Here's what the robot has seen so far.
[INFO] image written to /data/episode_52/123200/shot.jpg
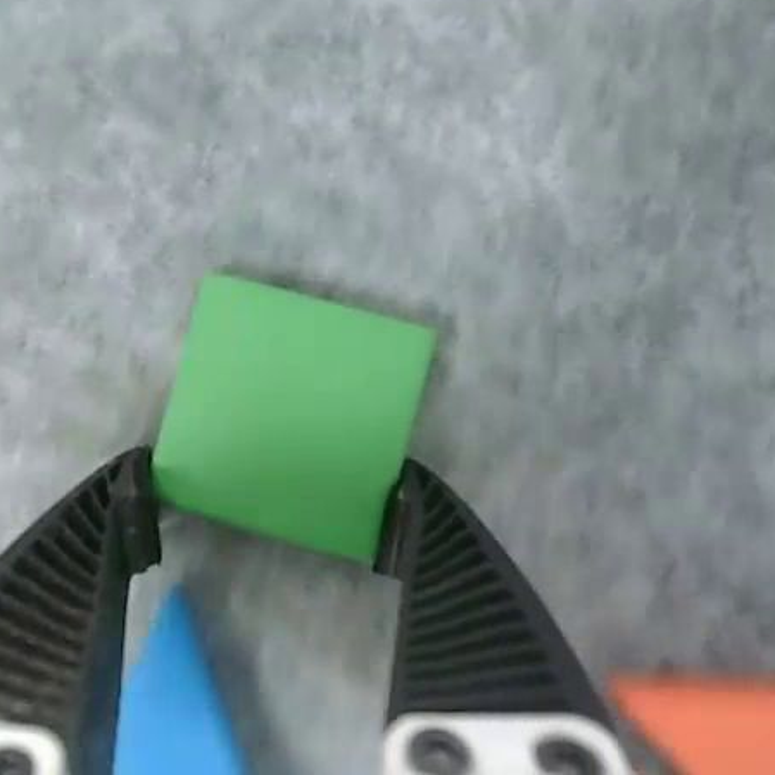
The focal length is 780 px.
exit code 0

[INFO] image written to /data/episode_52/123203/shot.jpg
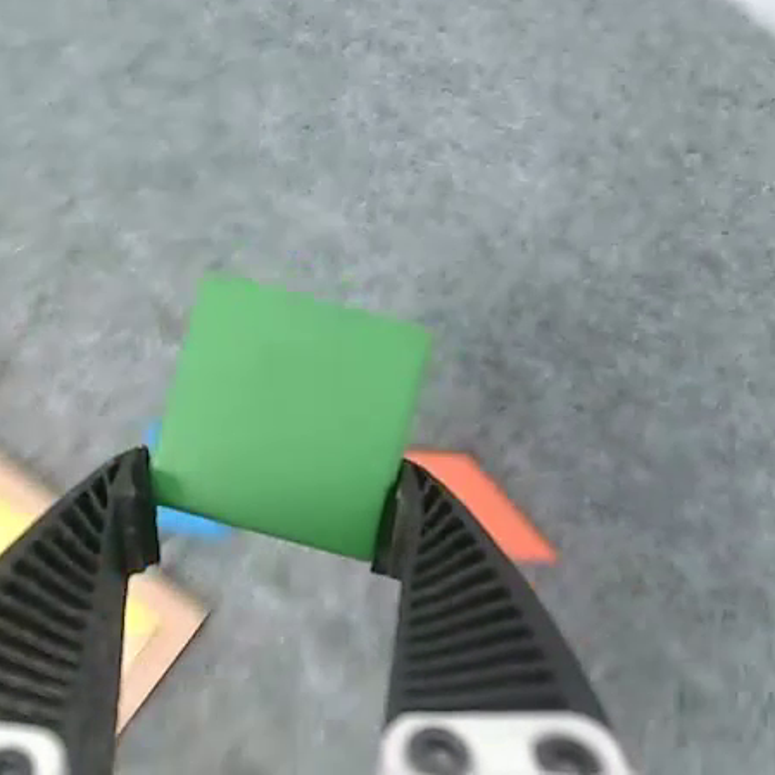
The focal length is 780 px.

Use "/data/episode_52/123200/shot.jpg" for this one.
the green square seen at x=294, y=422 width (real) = 4 centimetres
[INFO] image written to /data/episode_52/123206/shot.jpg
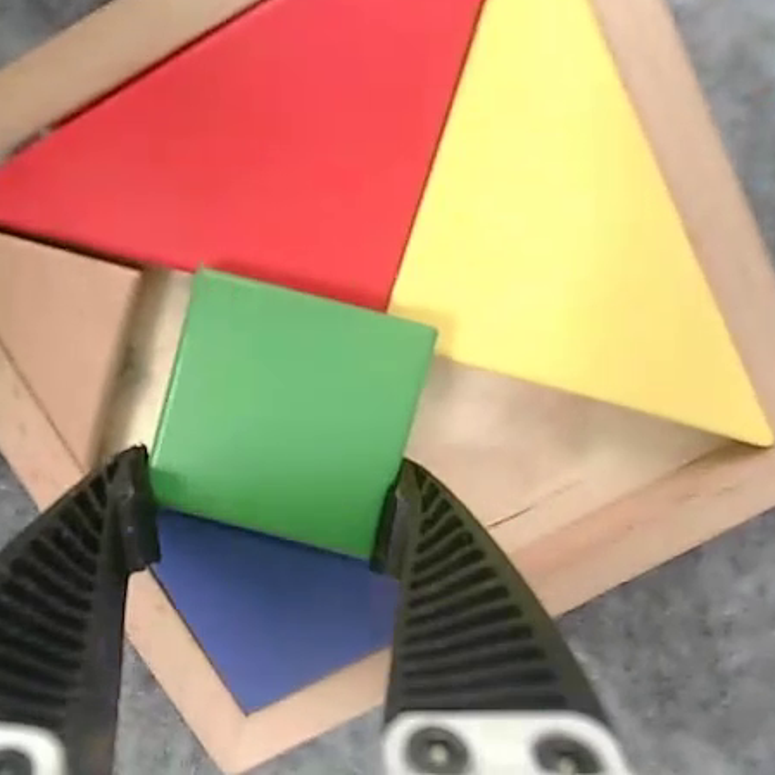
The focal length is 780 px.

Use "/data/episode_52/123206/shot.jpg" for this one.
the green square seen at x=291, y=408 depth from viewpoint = 12 centimetres
